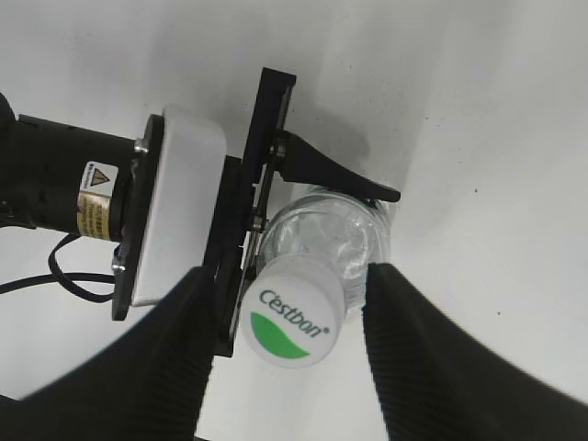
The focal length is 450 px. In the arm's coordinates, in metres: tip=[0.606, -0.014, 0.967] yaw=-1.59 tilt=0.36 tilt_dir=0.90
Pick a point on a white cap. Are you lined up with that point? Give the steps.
White cap: pixel (292, 308)
Where the gripper would land: (302, 283)
Offset right in the image ≈ -0.002 m
Offset up in the image ≈ -0.007 m
Image right, in the arm's axes = (cos(yaw), sin(yaw)) = (cos(-1.59), sin(-1.59)) = (-0.019, -1.000)
Image up, in the arm's axes = (-sin(yaw), cos(yaw)) = (1.000, -0.019)
Move = offset right × image right + offset up × image up = -0.002 × (-0.019, -1.000) + (-0.007) × (1.000, -0.019) = (-0.007, 0.002) m
Goal = tip + move = (0.606, -0.014) + (-0.007, 0.002) = (0.599, -0.012) m
Length of the move = √((-0.007)² + 0.002²) = 0.007 m
Lined up (within 0.02 m)? 0.007 < 0.02, so yes
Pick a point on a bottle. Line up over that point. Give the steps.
Bottle: pixel (319, 243)
Where the gripper would land: (302, 283)
Offset right in the image ≈ -0.009 m, ignoring height (the point only appears right of the landing spot because of the viewpoint)
Offset up in the image ≈ -0.008 m, ignoring height (the point only appears above the landing spot because of the viewpoint)
Image right, in the arm's axes = (cos(yaw), sin(yaw)) = (cos(-1.59), sin(-1.59)) = (-0.019, -1.000)
Image up, in the arm's axes = (-sin(yaw), cos(yaw)) = (1.000, -0.019)
Move = offset right × image right + offset up × image up = -0.009 × (-0.019, -1.000) + (-0.008) × (1.000, -0.019) = (-0.008, 0.009) m
Goal = tip + move = (0.606, -0.014) + (-0.008, 0.009) = (0.598, -0.005) m
Length of the move = √((-0.008)² + 0.009²) = 0.012 m
Lined up before the move (within 0.02 m)? 0.012 < 0.02, so yes
